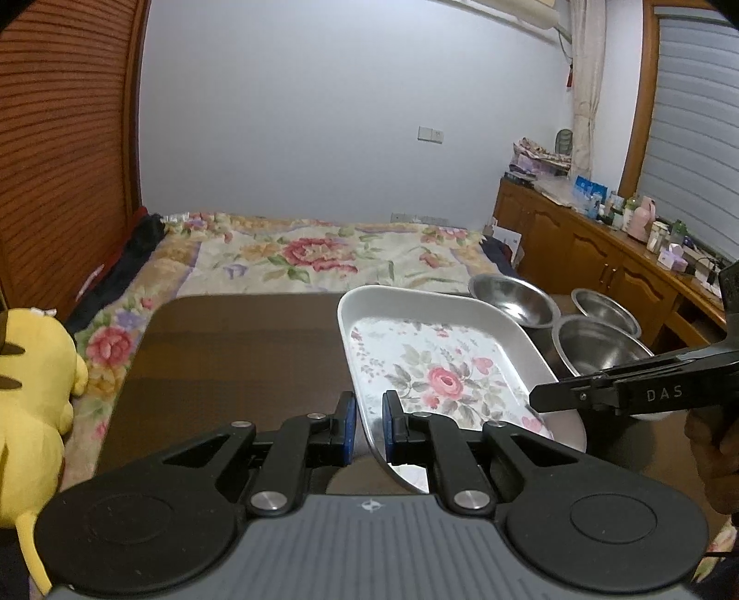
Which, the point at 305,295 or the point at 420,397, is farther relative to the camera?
the point at 305,295

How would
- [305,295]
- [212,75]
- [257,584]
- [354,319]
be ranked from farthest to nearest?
[212,75]
[305,295]
[354,319]
[257,584]

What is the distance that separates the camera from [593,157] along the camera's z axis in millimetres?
1653

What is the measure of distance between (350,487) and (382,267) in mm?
947

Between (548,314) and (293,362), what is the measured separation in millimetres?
320

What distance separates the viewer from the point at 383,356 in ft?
0.65

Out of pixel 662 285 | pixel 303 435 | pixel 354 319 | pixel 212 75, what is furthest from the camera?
pixel 212 75

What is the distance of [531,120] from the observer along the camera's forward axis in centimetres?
186.8

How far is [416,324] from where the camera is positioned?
0.23 m

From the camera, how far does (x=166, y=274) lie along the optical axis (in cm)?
84.1

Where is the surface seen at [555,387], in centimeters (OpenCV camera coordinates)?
(11.8, 4.4, 19.9)

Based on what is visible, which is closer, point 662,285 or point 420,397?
point 420,397

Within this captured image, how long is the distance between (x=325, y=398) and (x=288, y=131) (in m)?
1.88

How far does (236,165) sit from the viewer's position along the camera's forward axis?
174.8 centimetres

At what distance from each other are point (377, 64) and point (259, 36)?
0.70m

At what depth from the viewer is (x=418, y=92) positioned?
170.3cm

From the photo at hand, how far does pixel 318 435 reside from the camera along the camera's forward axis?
10.4cm

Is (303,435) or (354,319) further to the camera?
(354,319)

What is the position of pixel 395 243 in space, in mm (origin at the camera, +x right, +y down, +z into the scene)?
(85, -296, 1309)

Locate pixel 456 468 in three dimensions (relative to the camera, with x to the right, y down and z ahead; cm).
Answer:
(1.8, 3.2, 6.8)

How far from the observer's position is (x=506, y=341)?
23.7cm

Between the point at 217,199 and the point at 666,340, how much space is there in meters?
2.44

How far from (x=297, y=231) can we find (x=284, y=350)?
104.1cm
